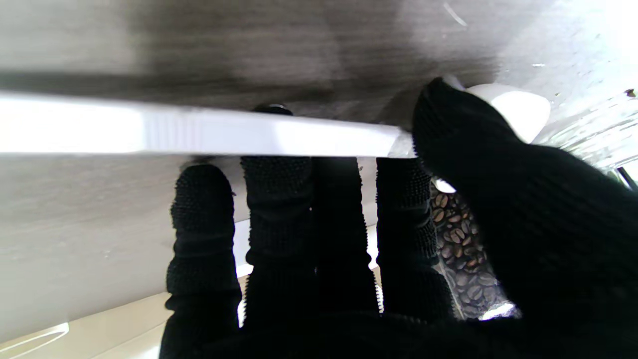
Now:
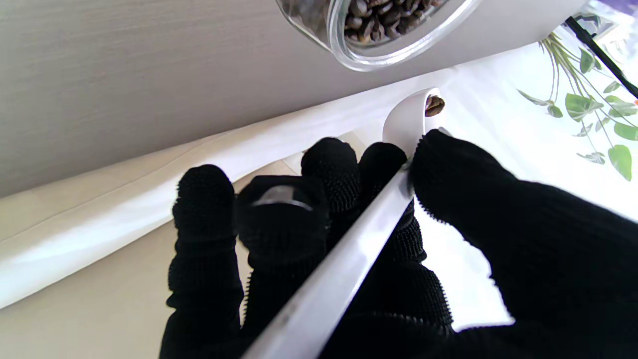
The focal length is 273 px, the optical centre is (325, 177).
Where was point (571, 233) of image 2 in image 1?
on the gripper
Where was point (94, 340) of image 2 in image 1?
out of view
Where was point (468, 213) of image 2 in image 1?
on the gripper
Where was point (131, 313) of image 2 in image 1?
out of view
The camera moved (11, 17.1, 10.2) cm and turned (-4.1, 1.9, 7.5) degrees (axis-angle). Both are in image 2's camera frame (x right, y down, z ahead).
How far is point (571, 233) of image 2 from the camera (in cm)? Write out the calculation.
Same point in image 1: it moves with the camera, so can't triangulate
Estimated depth ≈ 5.2 cm
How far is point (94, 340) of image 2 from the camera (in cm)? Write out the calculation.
Same point in image 1: out of view, so can't triangulate
Estimated depth ≈ 27.6 cm
